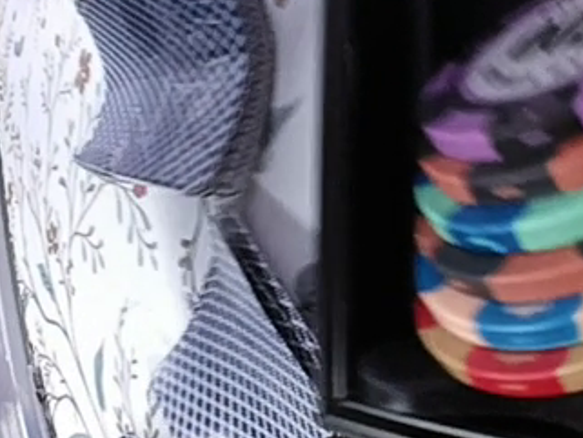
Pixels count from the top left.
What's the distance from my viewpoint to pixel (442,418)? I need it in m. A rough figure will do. 0.06 m
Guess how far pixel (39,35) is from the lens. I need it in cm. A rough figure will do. 31 cm
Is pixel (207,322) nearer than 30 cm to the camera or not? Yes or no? yes
